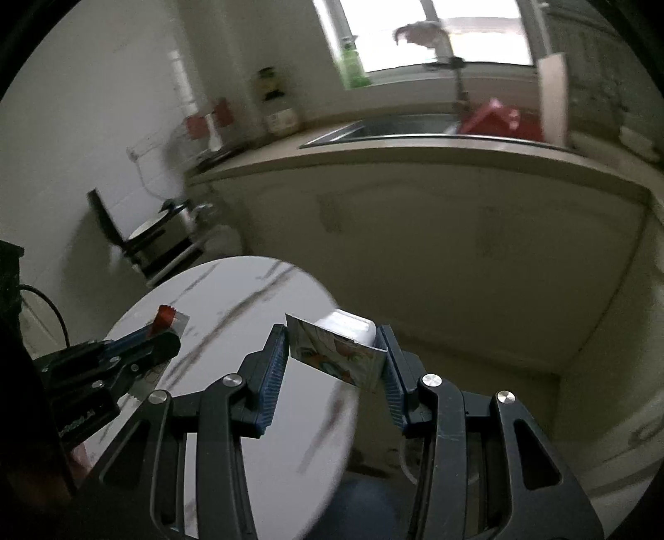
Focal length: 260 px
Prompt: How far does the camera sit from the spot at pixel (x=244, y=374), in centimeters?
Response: 8.3 cm

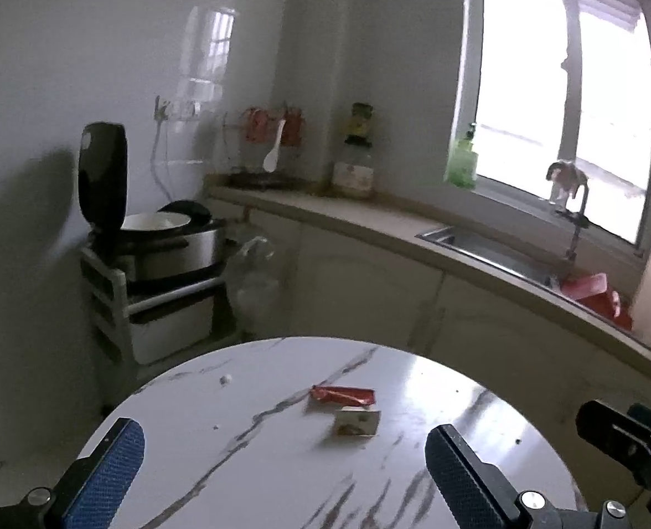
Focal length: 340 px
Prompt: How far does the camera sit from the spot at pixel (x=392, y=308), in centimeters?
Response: 93.5 cm

